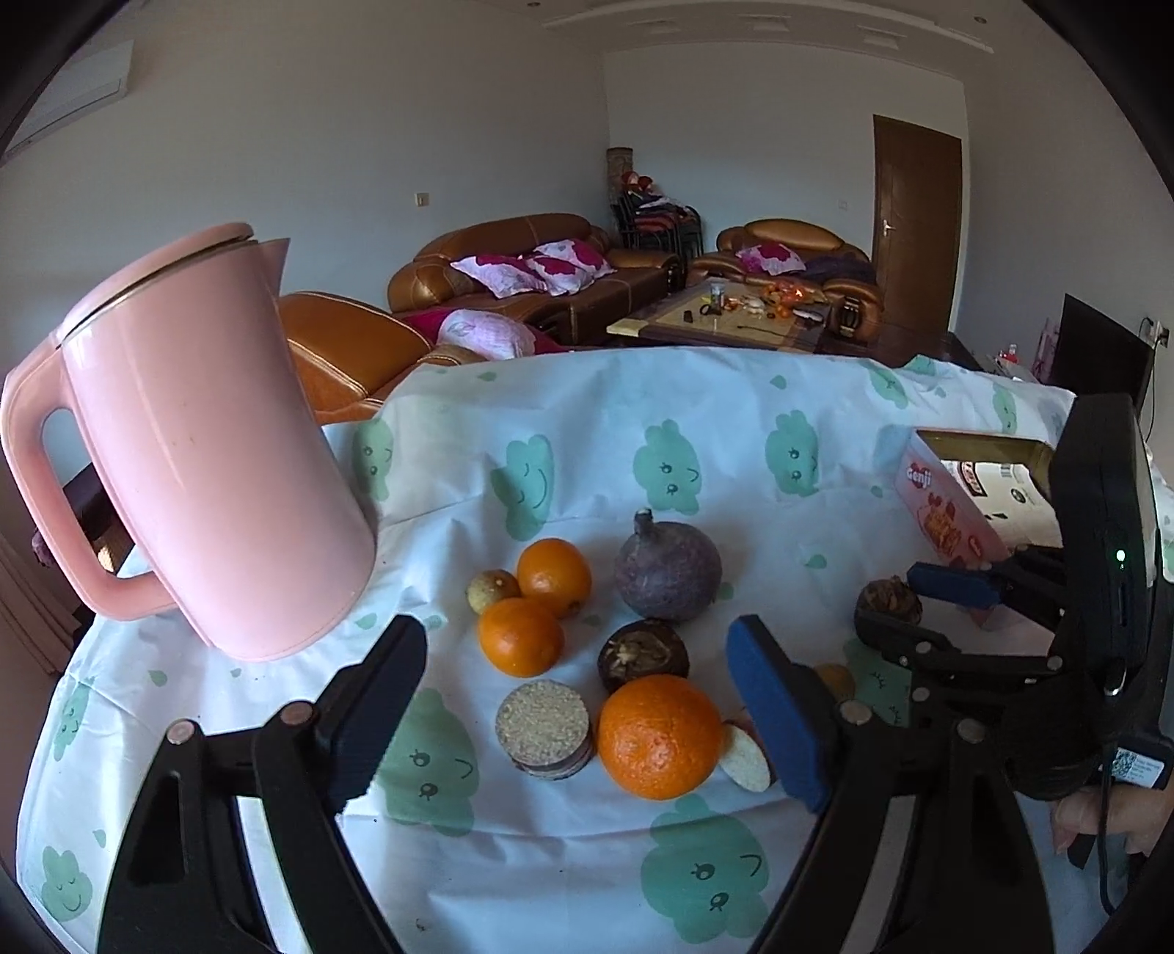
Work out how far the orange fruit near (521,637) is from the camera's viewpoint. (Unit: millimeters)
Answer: 178 mm
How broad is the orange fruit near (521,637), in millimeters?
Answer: 37 mm
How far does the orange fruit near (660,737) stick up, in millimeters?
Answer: 40 mm
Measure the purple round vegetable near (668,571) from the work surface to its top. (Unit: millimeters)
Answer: 45 mm
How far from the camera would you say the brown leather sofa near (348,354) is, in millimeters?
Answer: 923 mm
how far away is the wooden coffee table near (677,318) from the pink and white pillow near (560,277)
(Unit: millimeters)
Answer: 1044 mm
